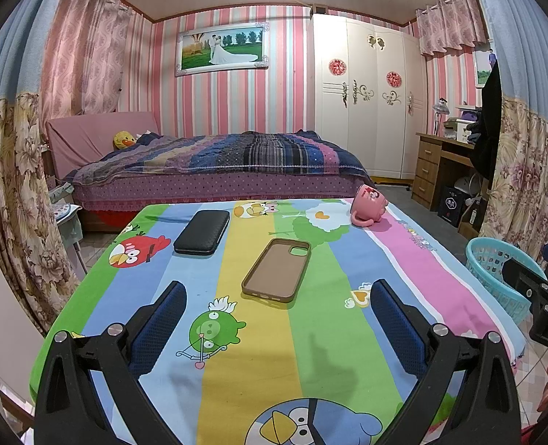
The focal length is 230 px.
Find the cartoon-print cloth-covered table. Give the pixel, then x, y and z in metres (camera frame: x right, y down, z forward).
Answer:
(313, 352), at (0.042, 0.141, 0.211)

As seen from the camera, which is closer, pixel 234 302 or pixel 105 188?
pixel 234 302

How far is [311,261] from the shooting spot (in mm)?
364

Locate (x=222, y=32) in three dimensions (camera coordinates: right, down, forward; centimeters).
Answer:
(-73.5, -266.9, 227.3)

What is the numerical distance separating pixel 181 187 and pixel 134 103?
222.7 cm

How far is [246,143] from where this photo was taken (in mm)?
1583

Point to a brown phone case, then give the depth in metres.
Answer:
[277, 270], 0.341 metres

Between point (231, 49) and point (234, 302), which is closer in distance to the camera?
point (234, 302)

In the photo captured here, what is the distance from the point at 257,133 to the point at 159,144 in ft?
3.88

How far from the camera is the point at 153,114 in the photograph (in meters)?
2.75

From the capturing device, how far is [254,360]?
0.20 metres

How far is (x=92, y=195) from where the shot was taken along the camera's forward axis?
3.959 feet

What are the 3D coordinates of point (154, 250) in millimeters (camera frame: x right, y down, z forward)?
(-229, 54, 387)

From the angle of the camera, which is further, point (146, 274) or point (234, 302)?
point (146, 274)

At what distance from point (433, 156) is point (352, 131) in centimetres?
101.9

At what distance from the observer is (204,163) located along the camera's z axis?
1.21 metres

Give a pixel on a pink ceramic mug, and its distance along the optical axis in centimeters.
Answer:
(367, 210), 47.0 centimeters

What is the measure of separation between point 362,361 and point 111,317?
1.054 ft

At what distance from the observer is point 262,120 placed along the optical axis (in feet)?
9.51

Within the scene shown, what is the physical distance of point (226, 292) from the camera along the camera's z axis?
0.986 feet

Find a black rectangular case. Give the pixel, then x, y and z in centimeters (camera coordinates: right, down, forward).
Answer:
(202, 232), at (-13.9, 2.0, 42.2)
